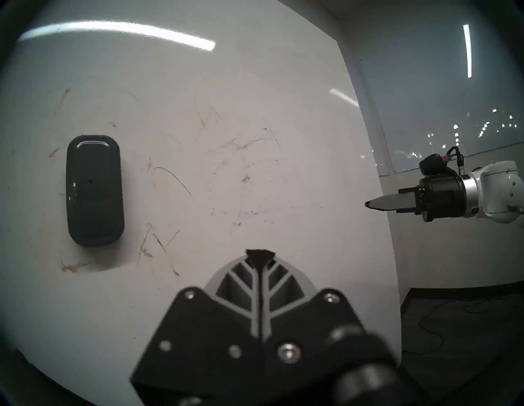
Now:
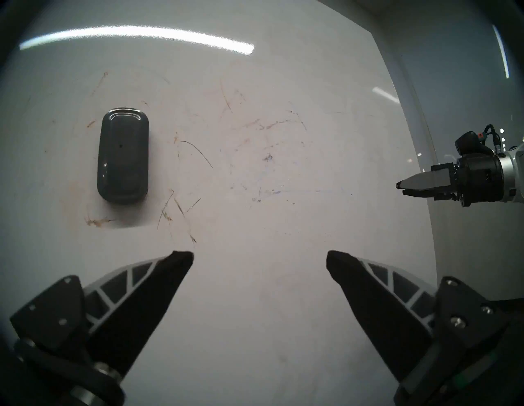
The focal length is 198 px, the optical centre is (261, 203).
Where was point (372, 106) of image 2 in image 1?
[337, 118]
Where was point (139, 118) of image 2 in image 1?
[108, 145]
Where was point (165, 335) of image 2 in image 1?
hidden
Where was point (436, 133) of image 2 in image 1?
[390, 134]
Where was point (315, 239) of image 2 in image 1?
[292, 254]
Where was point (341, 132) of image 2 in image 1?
[311, 147]
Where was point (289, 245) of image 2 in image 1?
hidden
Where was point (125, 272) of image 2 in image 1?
on the gripper
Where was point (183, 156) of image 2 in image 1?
[159, 184]
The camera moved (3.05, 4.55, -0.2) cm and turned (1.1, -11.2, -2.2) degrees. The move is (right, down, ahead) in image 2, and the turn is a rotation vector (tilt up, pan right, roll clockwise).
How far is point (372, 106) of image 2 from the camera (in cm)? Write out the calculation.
In image 1: (337, 118)
Lens distortion: too large to triangulate
Estimated depth ≈ 56.4 cm
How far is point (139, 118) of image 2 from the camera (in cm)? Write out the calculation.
In image 1: (108, 145)
Lens distortion: too large to triangulate
Estimated depth ≈ 24.0 cm
